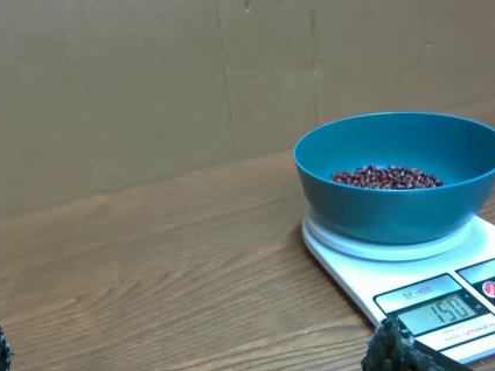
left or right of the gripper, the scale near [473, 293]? right
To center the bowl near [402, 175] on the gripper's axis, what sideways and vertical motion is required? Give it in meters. 0.21 to the right, then 0.06 down
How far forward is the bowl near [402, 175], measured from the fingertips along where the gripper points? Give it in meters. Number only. 0.29
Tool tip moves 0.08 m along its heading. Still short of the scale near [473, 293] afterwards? Yes.
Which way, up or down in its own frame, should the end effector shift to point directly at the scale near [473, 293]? down
